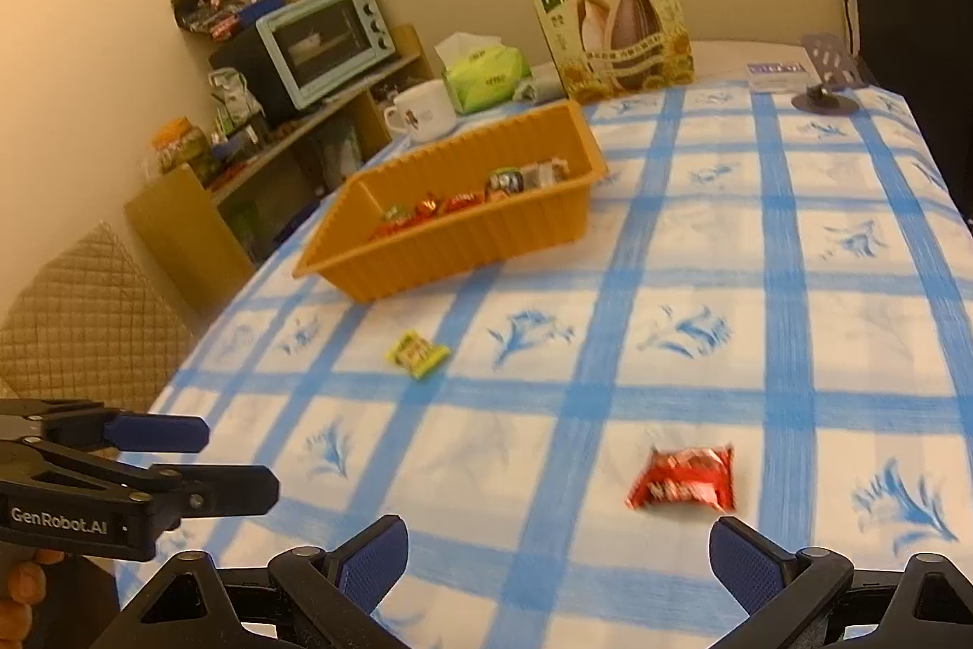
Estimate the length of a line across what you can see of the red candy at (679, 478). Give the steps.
Real size ≈ 4.6 cm
Edge pixels: (638, 480), (731, 477)
Size in pixels = √((731 − 638)² + (480 − 477)²) = 93 px
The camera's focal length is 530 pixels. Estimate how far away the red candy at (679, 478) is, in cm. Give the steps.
Distance from the camera = focal length × real size ÷ size in pixels = 530 × 4.6 ÷ 93 = 26.2 cm
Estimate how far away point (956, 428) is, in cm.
22.7
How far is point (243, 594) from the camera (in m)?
0.07
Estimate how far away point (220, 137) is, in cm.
108.2
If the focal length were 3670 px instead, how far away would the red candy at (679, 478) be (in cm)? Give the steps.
Distance from the camera = focal length × real size ÷ size in pixels = 3670 × 4.6 ÷ 93 = 181.5 cm
